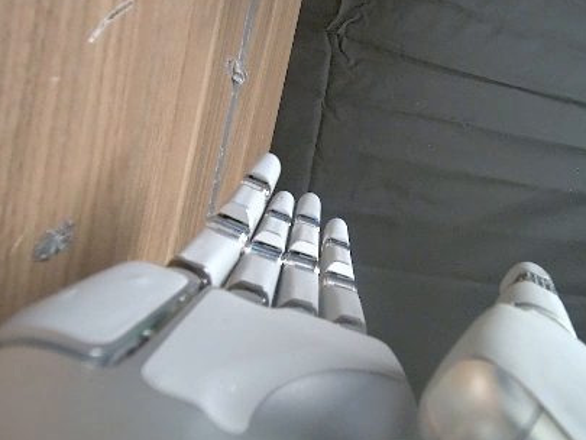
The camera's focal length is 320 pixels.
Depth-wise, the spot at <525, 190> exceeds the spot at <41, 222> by 44 centimetres.
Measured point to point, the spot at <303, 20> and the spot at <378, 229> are 39 centimetres apart.
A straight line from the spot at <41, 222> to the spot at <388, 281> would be 58 centimetres long.
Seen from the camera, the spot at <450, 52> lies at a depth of 60 centimetres.
